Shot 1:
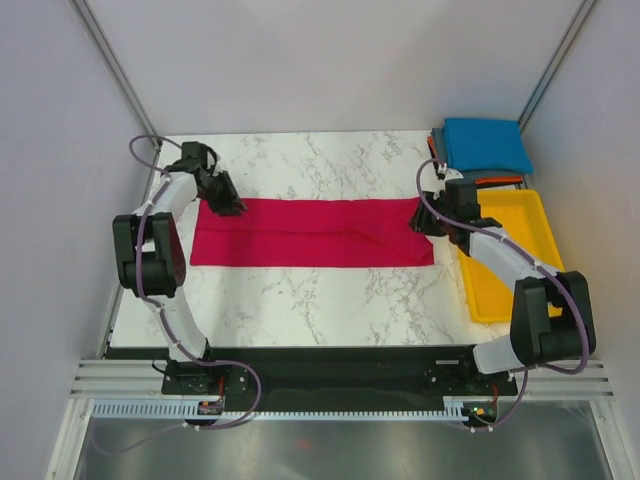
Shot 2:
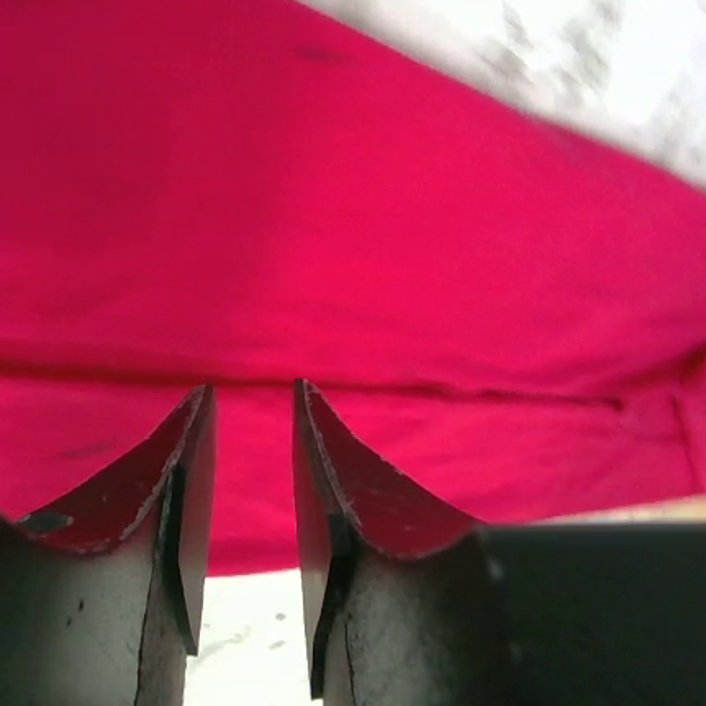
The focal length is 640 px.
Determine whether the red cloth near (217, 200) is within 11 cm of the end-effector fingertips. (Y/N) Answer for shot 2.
Y
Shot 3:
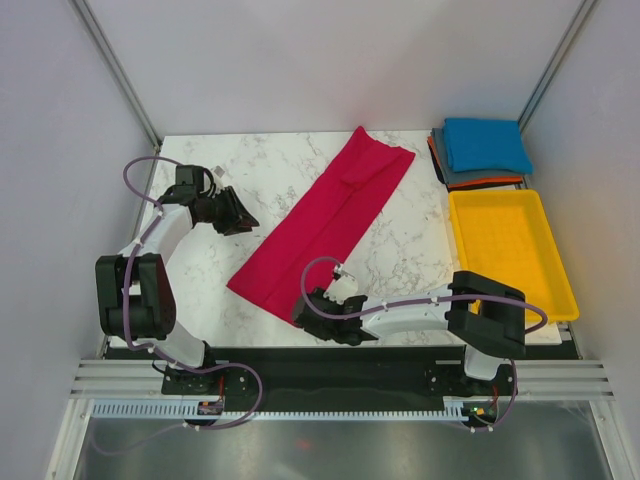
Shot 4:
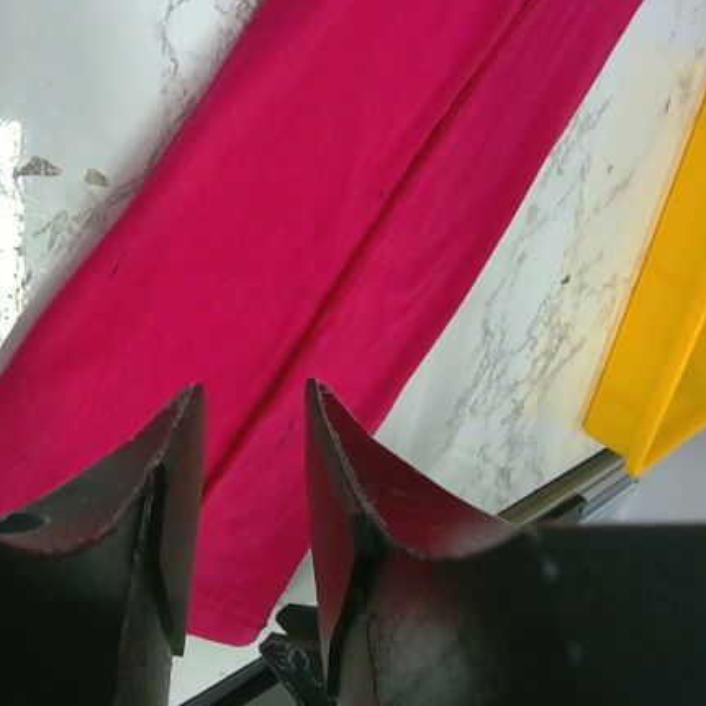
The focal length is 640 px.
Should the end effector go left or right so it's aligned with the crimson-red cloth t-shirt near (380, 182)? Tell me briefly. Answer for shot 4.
Right for the crimson-red cloth t-shirt near (380, 182).
